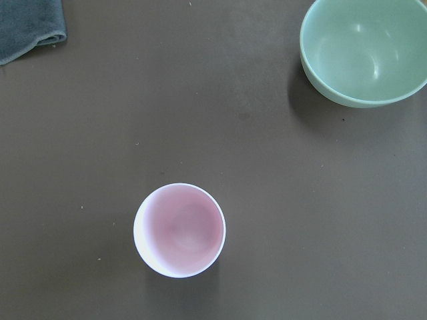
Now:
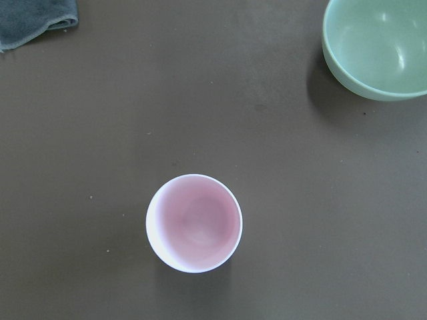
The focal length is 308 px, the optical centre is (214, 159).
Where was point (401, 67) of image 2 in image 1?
[376, 76]
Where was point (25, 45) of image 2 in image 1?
[14, 60]
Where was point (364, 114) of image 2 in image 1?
[343, 120]
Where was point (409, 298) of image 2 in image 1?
[390, 296]
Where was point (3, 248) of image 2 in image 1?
out of view
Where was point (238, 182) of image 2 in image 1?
[224, 188]
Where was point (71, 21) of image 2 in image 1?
[60, 37]
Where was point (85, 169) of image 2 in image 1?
[76, 179]
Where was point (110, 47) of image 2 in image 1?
[98, 60]
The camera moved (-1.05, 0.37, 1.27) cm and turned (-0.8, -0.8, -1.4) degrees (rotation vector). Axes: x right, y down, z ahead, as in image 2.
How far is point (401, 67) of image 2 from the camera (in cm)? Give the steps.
Match in image 1: (376, 76)
Lens distortion: small
Corrected for the turn = (376, 76) rotated by (0.8, 0.8, 1.4) degrees = (384, 75)
Parallax in x = 384 - 401 = -17 px
Pixels from centre = 384 - 214 = 170 px
Depth = (focal length × move right - pixels from centre × move ahead) / parallax = (308 × (-1.05) - 170 × 1.27) / (-17) = (-323.4 - 215.9) / (-17) = -539.3 / (-17) = 31.7 cm
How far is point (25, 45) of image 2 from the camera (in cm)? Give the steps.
Match in image 1: (14, 60)
Lens distortion: small
Corrected for the turn = (14, 60) rotated by (0.8, 0.8, 1.4) degrees = (22, 51)
Parallax in y = 51 - 45 = 6 px, too small to triangulate
Estimated depth ≈ 38.0 cm
